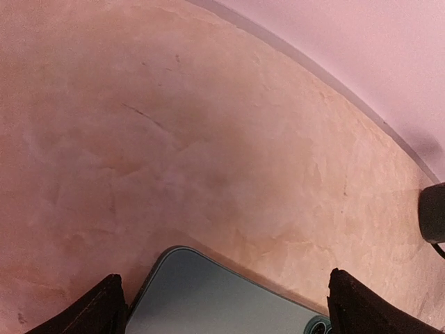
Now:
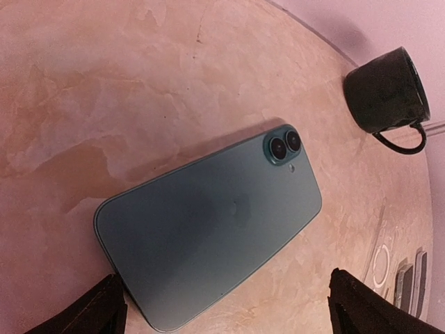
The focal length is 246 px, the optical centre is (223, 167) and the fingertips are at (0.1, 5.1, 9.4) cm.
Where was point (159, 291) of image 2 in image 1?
out of view
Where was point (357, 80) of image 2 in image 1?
[434, 202]
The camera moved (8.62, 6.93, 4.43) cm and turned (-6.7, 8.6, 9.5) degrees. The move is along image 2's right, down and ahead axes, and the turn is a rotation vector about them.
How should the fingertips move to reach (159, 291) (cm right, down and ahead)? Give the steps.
In image 1: out of view, so can't triangulate
Depth: about 10.1 cm
Right of the camera: about -2.9 cm
Down from the camera: about 5.7 cm
From the fingertips = (right, down, depth) - fingertips = (-2.9, 5.7, 10.1) - (0.1, 5.1, 9.4) = (-3.0, 0.6, 0.7) cm
Between the fingers? maybe
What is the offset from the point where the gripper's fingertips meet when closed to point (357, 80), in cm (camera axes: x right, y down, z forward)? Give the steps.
In image 1: (434, 202)
Lens distortion: too large to triangulate
Depth: about 23.7 cm
Right of the camera: about 15.1 cm
Down from the camera: about -9.8 cm
From the fingertips = (right, down, depth) - fingertips = (15.1, -9.8, 23.7) - (0.1, 5.1, 9.4) = (15.0, -14.9, 14.3) cm
Between the fingers? no
